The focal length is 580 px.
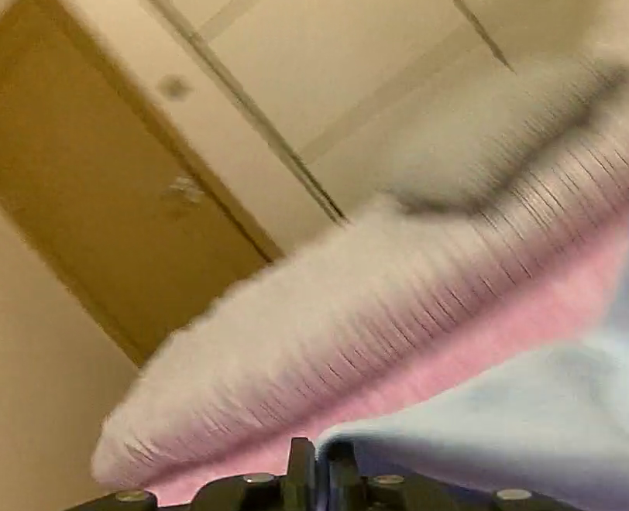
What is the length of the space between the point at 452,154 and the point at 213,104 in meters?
1.397

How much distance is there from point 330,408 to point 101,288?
1.754 meters

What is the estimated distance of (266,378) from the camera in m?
0.826

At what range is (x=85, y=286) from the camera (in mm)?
2301

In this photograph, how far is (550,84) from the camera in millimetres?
827

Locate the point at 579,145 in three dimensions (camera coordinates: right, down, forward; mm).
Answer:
(362, -159, 726)

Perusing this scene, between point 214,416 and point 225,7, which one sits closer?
point 214,416

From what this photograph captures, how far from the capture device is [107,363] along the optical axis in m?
2.243

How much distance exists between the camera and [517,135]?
771mm

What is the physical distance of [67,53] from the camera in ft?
6.476

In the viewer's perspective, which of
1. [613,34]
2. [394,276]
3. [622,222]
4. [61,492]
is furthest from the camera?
[61,492]

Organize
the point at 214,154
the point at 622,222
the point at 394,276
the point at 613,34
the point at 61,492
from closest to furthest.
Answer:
the point at 622,222, the point at 394,276, the point at 613,34, the point at 61,492, the point at 214,154

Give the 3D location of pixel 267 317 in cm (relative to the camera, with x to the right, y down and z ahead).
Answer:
(-8.3, 11.0, 101.6)

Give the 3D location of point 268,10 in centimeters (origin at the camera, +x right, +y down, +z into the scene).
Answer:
(-16.2, -87.1, 190.9)

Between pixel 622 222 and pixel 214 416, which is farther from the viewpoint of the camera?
pixel 214 416

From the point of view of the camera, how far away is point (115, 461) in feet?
3.137

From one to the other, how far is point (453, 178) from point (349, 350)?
280 mm

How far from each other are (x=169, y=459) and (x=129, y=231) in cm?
143.9

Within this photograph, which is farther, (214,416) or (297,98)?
(297,98)

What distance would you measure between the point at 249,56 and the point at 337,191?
0.588 metres

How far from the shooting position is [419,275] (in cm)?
76.3

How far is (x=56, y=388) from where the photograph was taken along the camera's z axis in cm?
197.8

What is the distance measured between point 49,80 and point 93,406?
4.241 feet
